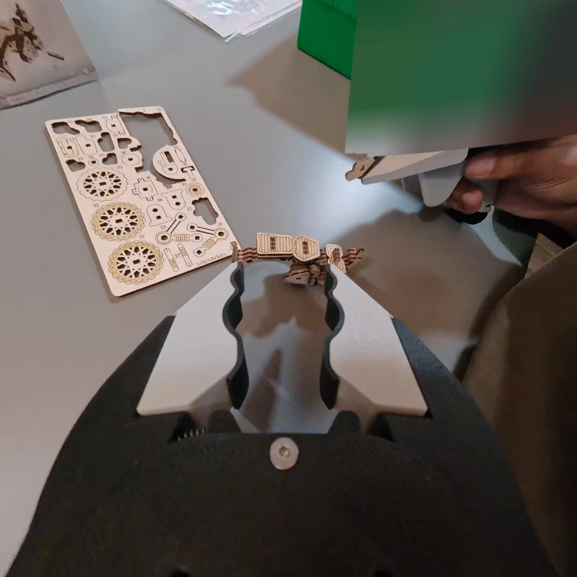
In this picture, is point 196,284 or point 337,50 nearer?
point 196,284

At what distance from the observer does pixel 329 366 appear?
0.244 ft

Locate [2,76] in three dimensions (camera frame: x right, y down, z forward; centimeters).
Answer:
(-21.6, -16.0, 18.3)

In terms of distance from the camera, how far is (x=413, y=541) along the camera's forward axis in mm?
40

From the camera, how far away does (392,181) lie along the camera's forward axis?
0.26 meters

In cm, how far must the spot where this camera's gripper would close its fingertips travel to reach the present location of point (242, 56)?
29.6

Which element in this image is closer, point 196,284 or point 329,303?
point 329,303

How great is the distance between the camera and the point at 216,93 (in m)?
0.25

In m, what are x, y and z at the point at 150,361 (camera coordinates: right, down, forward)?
(-0.042, 0.022, 0.074)

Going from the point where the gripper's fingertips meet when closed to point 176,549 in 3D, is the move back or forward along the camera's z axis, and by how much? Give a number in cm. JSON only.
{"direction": "back", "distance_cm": 11.4}

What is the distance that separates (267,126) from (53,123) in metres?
0.18

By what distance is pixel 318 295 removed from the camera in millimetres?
192

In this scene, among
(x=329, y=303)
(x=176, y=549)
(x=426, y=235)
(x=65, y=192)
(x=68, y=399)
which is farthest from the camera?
(x=426, y=235)

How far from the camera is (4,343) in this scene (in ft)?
0.45

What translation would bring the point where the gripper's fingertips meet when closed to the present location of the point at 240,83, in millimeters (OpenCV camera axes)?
(-53, -212, 114)

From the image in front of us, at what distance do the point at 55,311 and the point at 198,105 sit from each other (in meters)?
0.22

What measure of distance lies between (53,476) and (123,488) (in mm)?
20

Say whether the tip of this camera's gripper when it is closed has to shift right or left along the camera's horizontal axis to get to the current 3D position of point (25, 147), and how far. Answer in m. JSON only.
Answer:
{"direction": "left", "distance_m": 0.200}

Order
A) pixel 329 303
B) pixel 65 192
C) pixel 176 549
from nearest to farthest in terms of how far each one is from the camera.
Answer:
pixel 176 549 → pixel 329 303 → pixel 65 192

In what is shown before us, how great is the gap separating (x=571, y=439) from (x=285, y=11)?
0.55 m

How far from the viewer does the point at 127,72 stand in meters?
0.23

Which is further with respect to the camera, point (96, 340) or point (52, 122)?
point (52, 122)

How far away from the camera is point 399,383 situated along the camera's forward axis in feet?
0.22

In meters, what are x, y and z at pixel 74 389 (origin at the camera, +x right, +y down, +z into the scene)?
(-0.120, 0.057, 0.136)

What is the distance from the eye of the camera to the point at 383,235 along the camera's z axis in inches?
9.04

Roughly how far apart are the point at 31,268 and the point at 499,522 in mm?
237

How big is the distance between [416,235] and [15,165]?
334 mm
